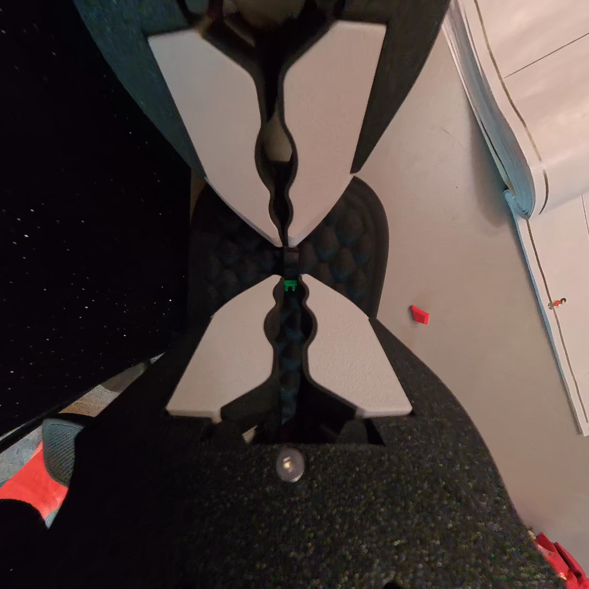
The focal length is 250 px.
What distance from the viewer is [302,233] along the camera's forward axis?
0.407 ft

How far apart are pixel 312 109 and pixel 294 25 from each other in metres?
0.023

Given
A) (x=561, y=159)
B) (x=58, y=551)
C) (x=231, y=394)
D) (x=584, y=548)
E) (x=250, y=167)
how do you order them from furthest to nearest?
(x=584, y=548) > (x=561, y=159) > (x=250, y=167) > (x=231, y=394) > (x=58, y=551)

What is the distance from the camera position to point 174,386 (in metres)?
0.069

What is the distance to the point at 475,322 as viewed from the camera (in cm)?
17.1

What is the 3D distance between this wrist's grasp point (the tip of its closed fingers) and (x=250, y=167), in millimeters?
66

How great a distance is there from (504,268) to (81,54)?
27.3 centimetres

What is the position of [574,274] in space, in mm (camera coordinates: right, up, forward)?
(180, 13, 159)

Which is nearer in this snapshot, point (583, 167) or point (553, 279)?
point (583, 167)

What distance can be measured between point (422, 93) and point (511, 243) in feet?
0.349

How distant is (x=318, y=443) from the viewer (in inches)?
7.02

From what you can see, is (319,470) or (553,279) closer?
(319,470)

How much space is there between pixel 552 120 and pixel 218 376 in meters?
0.199

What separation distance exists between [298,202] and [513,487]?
28.4cm

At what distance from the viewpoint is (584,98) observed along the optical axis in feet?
0.406

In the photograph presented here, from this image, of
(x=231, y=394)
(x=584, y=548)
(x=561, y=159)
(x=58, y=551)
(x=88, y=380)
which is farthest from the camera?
(x=584, y=548)

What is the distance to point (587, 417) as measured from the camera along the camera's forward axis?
0.602ft

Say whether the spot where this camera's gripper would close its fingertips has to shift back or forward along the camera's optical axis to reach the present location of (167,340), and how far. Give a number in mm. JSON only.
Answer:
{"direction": "forward", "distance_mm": 96}

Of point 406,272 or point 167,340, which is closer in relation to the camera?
point 406,272

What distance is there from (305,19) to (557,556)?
0.359 meters

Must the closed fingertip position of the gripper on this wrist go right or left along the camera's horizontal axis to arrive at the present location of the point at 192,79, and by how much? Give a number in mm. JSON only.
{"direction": "left", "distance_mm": 28}

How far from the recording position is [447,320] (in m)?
0.172

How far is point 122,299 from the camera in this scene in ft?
0.609

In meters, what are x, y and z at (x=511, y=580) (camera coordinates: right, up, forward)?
(0.033, -0.043, 0.037)

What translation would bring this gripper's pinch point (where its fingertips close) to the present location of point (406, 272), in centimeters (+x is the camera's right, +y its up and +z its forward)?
(7.7, 0.6, 2.1)

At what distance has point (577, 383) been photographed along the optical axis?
0.581ft

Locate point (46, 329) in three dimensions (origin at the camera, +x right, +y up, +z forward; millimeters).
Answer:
(-152, -21, 152)
